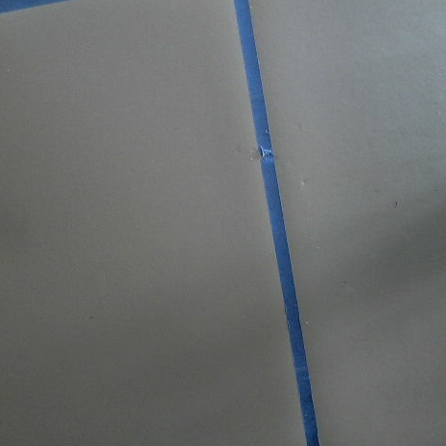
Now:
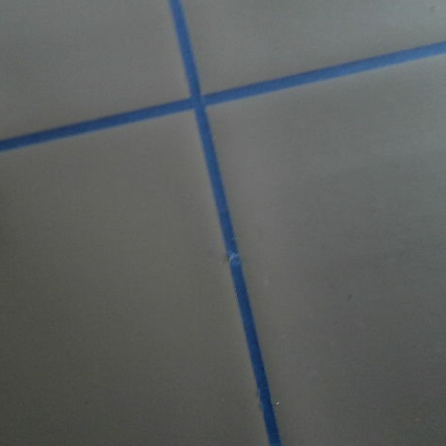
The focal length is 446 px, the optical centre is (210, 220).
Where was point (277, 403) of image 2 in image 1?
[306, 321]
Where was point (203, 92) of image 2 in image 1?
out of view
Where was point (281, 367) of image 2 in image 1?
[313, 282]
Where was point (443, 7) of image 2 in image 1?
out of view
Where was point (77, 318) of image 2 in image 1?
[82, 217]
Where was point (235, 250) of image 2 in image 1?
[268, 145]
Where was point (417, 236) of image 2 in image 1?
out of view
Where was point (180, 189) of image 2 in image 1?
[208, 68]
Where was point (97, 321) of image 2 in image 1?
[105, 221]
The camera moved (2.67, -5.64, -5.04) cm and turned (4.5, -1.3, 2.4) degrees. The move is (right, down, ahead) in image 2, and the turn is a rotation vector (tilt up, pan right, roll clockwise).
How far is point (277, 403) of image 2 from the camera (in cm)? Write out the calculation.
Same point in image 1: (306, 321)
Lens distortion: small
Without the rotation = (306, 321) rotated by (-4.5, 1.3, -2.4) degrees = (324, 355)
Shift in y = 355 - 403 = -48 px
Pixels from centre = 355 - 220 = 135 px
Depth = (focal length * move down - pixels from centre * move ahead) / shift = (446 * (-5.64) - 135 * (-5.04)) / (-48) = (-2515.44 - (-680.4)) / (-48) = -1835.04 / (-48) = 38.2 cm
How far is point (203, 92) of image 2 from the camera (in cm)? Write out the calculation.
Same point in image 1: out of view, so can't triangulate
Depth: about 37.2 cm
